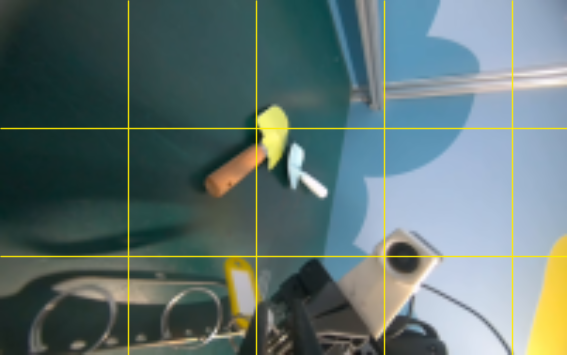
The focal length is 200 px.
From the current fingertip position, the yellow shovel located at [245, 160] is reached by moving 0.034 meters to the left, 0.023 meters up and 0.150 meters forward.
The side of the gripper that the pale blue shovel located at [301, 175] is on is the right.
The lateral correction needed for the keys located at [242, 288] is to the left.
